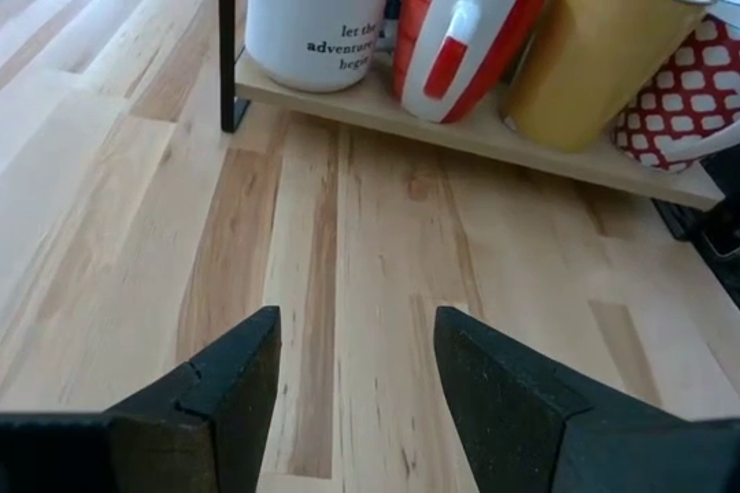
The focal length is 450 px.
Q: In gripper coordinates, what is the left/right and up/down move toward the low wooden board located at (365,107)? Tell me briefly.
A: Move 2.1 centimeters right and 4.2 centimeters up.
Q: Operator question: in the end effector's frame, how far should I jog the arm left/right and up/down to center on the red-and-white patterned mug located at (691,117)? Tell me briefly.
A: Shift 25.6 centimeters right and 3.8 centimeters up.
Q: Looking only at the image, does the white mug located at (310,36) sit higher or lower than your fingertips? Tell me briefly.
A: In the image, the white mug located at (310,36) appears higher than the fingertips.
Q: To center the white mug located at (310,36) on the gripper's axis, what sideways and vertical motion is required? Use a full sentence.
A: It's 2.0 centimeters left and 9.0 centimeters up in the gripper's frame.
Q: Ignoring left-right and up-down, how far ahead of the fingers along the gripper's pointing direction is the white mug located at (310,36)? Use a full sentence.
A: Ignoring sideways offset, the white mug located at (310,36) is ahead of the fingertips along the gripper's axis by 23.6 centimeters.
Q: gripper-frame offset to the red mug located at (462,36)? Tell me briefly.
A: Shift 7.1 centimeters right, 8.5 centimeters up and 18.9 centimeters forward.
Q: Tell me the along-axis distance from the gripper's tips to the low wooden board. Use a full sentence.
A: Only counting the approach direction, the low wooden board is forward of the fingertip plane by 25.9 centimeters.
